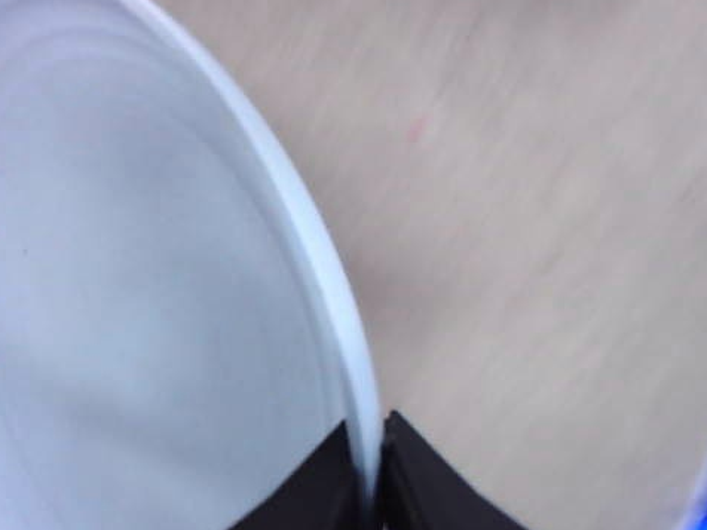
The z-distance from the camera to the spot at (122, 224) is 7.1 inches.
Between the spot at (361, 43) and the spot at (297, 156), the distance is 3.8 inches.
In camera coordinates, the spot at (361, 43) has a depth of 19.6 inches.
